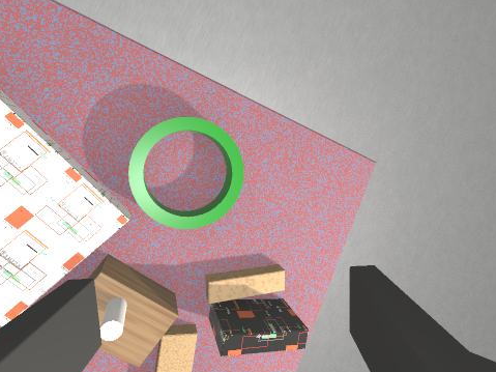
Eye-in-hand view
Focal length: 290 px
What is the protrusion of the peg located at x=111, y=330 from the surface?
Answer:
3.3 cm
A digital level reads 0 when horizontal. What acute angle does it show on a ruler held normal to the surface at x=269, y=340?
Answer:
90°
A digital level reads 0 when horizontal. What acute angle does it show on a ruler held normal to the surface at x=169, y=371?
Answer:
90°
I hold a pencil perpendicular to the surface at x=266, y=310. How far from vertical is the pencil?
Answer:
90°
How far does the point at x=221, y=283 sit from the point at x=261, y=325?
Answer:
5.4 cm
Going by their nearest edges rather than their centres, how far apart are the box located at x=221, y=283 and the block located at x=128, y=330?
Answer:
3.0 cm
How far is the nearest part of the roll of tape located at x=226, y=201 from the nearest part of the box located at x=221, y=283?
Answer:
5.7 cm
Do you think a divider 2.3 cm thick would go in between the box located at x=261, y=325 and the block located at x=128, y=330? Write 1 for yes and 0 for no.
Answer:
1
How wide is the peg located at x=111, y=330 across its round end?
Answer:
1.5 cm
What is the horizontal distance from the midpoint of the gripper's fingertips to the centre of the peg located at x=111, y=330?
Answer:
9.4 cm
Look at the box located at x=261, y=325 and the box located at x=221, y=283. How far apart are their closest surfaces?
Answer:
0.6 cm
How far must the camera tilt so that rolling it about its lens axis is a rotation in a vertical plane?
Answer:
71°
